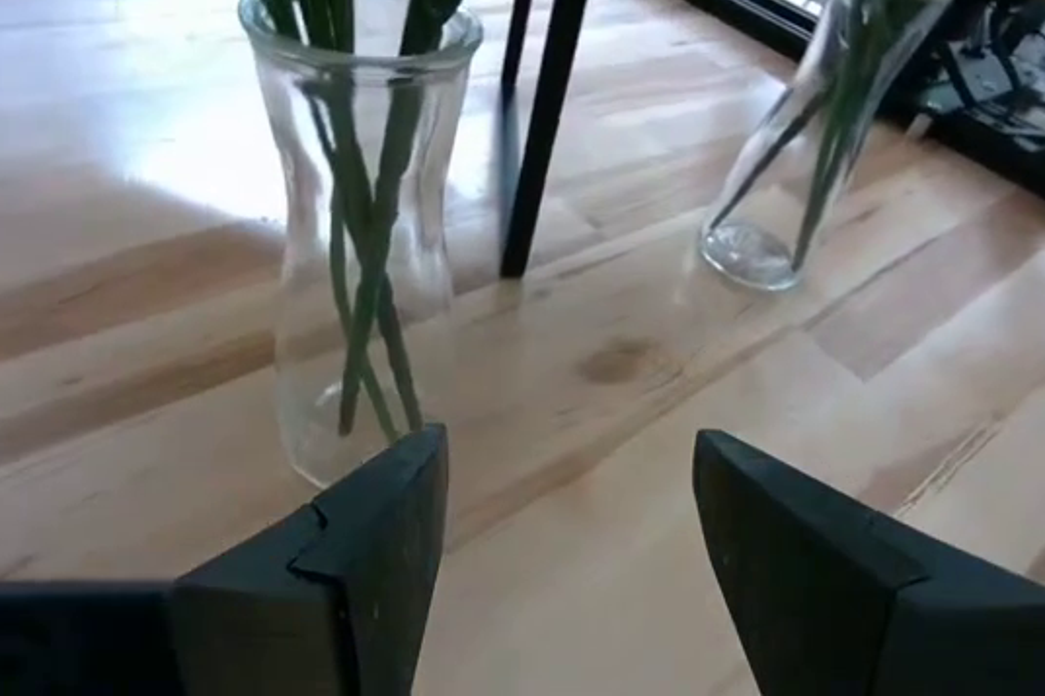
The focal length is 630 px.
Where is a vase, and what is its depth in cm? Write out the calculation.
Position in the image: (788, 176)
Endpoints: (777, 103), (861, 148)
Span in pixels = √((861 − 777)² + (148 − 103)²) = 95 px
Actual span ≈ 4.3 cm
Distance = focal length × actual span ÷ span in pixels = 630 × 4.3 ÷ 95 = 28.5 cm
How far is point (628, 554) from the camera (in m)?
0.211
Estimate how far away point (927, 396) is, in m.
0.292
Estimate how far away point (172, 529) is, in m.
0.189
